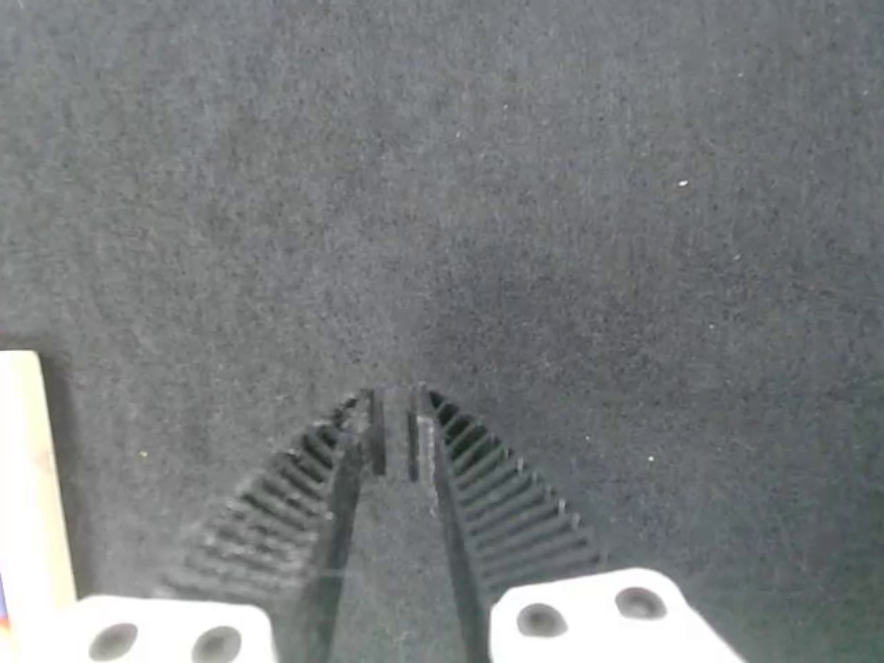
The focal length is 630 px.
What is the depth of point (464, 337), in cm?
14.0
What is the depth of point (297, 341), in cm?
14.1
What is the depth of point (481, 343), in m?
0.14
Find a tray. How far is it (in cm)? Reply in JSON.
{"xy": [28, 484], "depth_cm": 13.8}
